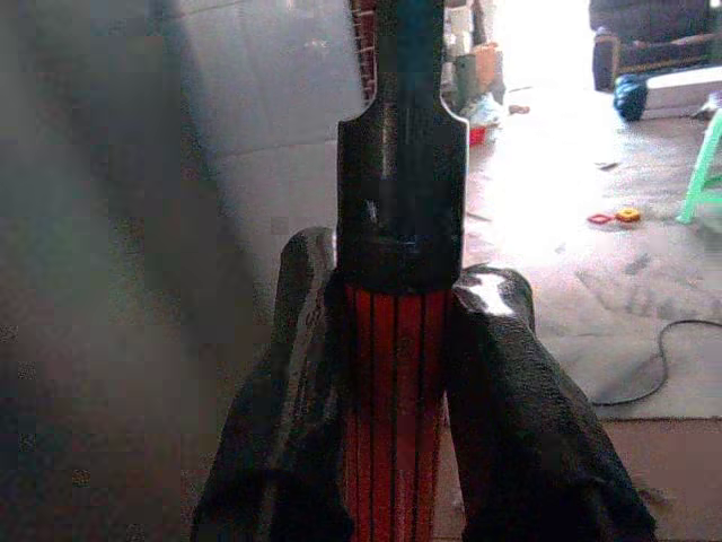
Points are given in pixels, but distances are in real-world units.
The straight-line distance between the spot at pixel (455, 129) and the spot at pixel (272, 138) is 0.81 m.
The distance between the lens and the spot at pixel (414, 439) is 0.09 m.
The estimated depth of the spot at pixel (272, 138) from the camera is 0.83 m.
